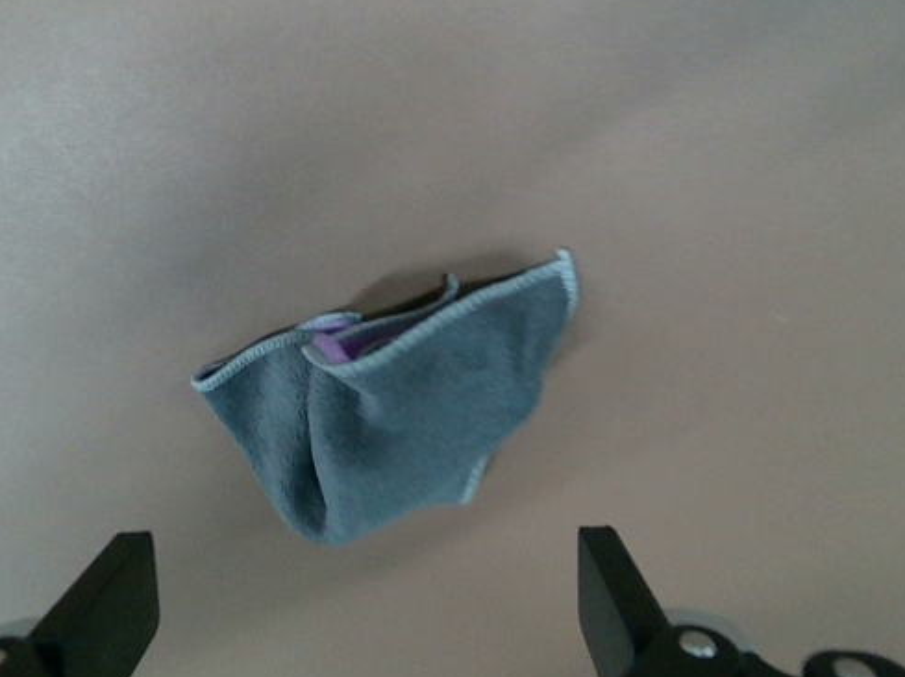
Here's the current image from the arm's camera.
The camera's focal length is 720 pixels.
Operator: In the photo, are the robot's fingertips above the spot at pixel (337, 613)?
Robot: Yes.
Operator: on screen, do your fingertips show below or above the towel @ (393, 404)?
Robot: The fingertips appear below the towel @ (393, 404) in the 2D image.
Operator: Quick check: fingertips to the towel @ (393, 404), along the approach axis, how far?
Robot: Roughly 119 millimeters ahead of the tips.
